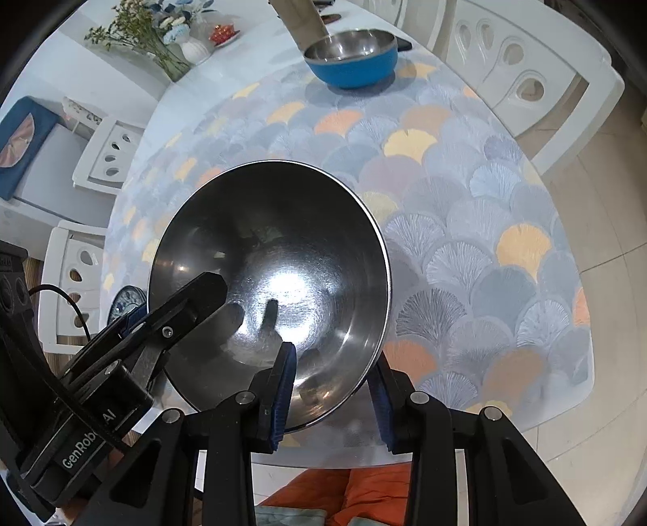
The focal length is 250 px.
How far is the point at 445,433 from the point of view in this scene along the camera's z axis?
55mm

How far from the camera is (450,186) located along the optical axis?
0.613ft

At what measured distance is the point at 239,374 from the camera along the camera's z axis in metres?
0.131

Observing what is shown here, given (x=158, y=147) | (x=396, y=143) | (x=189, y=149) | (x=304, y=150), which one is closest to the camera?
(x=396, y=143)

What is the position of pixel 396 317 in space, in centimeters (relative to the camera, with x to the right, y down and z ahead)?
(5.5, 2.4, 18.5)

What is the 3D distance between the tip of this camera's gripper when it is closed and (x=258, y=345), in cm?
4.6

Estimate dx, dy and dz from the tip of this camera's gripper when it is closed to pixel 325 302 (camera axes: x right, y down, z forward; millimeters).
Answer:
(-1, -27, 12)

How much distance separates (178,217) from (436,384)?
206mm

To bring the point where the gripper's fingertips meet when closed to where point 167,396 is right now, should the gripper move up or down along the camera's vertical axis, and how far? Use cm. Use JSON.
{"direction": "down", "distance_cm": 11.0}

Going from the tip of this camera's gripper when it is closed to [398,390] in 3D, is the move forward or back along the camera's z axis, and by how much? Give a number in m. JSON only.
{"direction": "back", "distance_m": 0.051}

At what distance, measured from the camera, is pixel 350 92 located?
247 millimetres

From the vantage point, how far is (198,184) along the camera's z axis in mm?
307

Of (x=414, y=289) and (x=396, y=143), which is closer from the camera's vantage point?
(x=414, y=289)

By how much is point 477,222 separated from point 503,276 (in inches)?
1.94

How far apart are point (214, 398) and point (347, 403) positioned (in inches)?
4.53

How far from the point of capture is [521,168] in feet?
0.530

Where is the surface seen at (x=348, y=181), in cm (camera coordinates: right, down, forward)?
(2.2, -10.0, 22.2)

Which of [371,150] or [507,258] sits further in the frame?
[371,150]

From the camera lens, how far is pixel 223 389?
0.118 metres

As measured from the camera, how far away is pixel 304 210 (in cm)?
12.1

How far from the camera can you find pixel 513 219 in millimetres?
161

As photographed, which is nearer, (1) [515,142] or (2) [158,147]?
(1) [515,142]

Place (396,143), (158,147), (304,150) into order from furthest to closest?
(158,147) → (304,150) → (396,143)

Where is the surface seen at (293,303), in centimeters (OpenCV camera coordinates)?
(-1.9, 1.0, 14.9)

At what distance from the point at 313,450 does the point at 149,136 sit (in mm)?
850

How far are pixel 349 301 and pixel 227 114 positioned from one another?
1.328 feet

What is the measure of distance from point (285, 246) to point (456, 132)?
0.212 m
